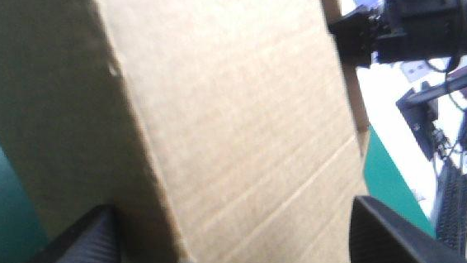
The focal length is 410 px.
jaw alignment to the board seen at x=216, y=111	Left by 0.6 centimetres, up by 2.9 centimetres.
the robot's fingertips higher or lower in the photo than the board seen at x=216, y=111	Lower.
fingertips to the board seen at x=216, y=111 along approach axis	2.2 centimetres.
